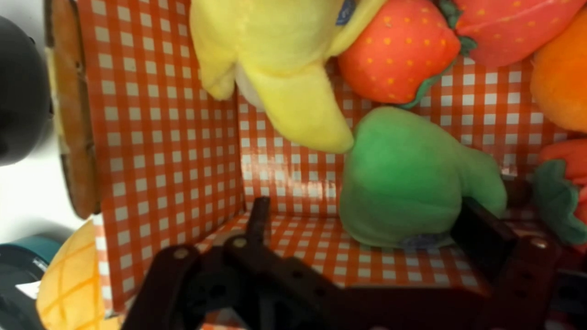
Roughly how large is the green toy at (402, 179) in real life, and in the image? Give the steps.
Real span ≈ 7.8 cm
Edges: (343, 171), (506, 194)
Span in pixels = √((506 − 343)² + (194 − 171)²) = 165 px
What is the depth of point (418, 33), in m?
0.143
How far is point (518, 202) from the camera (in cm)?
18.3
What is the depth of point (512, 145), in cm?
17.9
